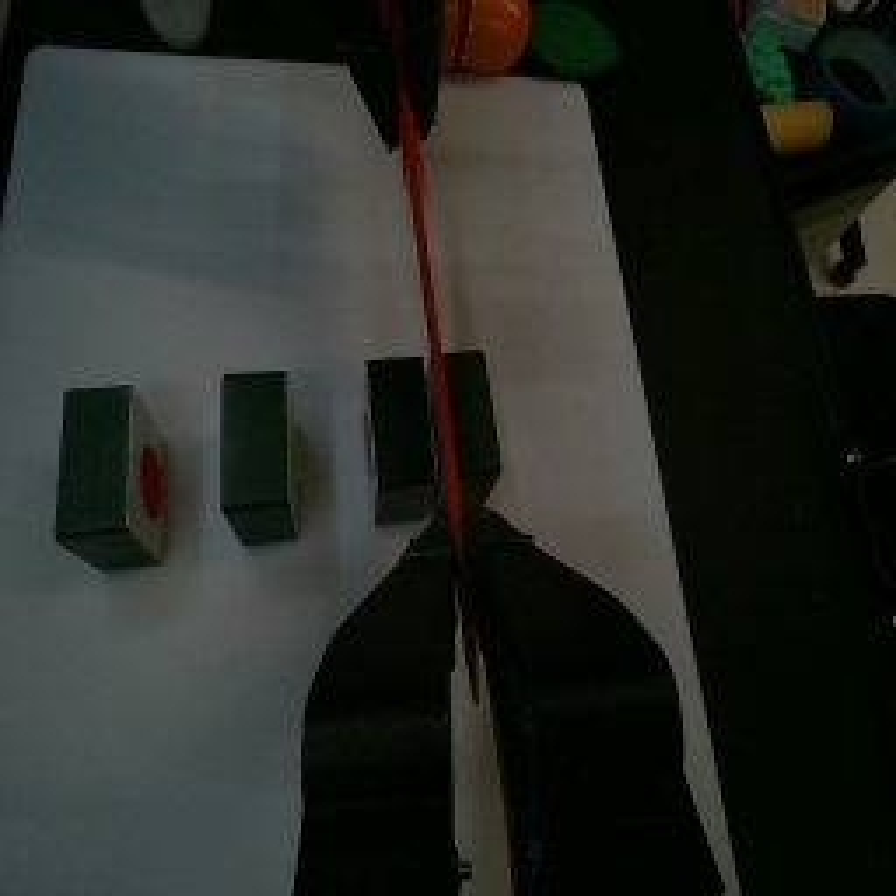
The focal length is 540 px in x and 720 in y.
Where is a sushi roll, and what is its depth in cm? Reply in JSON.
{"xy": [271, 456], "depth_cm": 16.4}
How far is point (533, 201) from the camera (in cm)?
25.7
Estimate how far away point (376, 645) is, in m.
0.083
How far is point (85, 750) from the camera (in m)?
0.165
